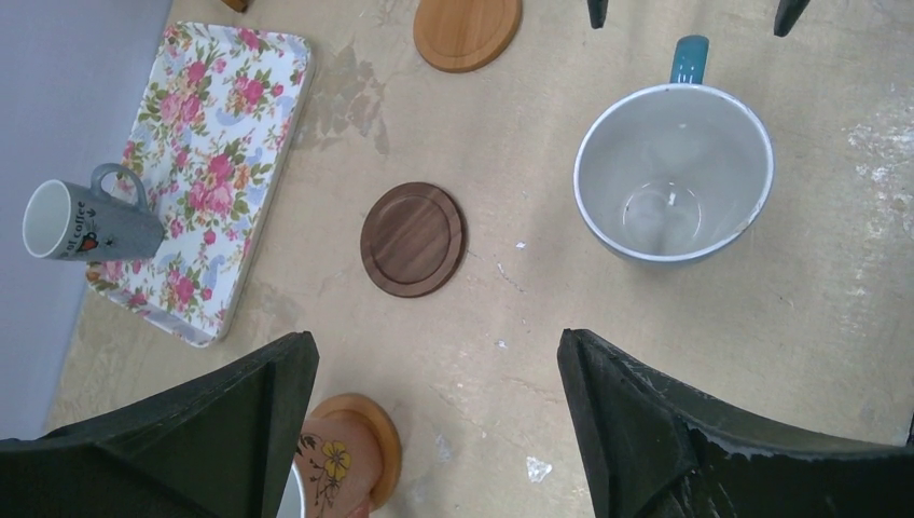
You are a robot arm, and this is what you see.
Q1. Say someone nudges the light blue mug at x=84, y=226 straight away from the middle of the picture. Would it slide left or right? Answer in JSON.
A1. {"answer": "left"}

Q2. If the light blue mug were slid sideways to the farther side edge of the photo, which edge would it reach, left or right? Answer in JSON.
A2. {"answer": "right"}

